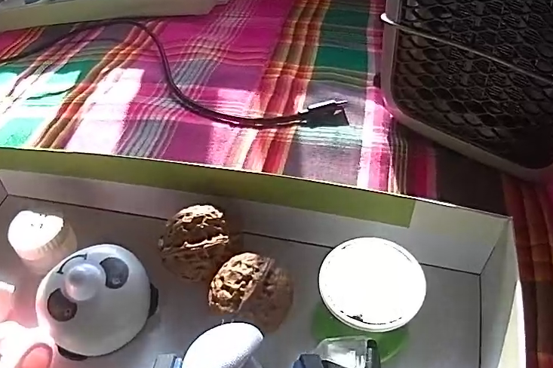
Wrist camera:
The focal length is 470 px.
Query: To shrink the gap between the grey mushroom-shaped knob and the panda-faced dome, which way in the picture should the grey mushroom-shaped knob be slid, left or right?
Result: Left
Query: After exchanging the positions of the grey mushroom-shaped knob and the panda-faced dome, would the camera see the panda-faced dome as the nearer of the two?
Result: Yes
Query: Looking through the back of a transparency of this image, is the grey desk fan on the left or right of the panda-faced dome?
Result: Left
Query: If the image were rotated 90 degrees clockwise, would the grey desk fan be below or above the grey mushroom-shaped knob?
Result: Below
